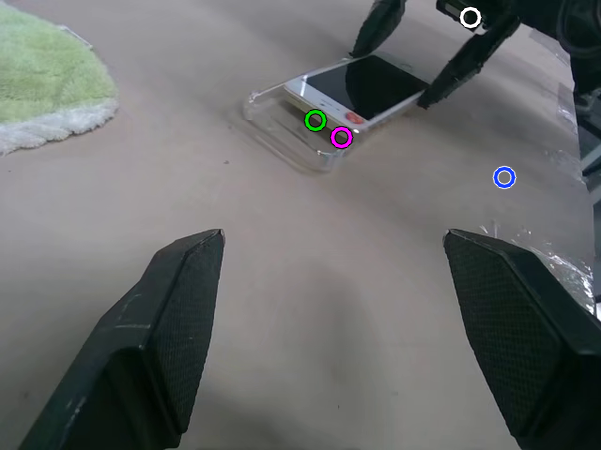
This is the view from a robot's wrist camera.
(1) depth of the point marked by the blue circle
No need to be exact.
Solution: 23 centimetres
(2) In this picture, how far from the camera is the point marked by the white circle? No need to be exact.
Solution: 24 centimetres
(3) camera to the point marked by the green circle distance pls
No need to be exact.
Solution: 21 centimetres
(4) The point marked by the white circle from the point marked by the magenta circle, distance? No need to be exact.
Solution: 13 centimetres
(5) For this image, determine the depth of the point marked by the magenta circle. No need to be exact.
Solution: 21 centimetres
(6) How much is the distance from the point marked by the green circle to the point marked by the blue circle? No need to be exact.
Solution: 12 centimetres
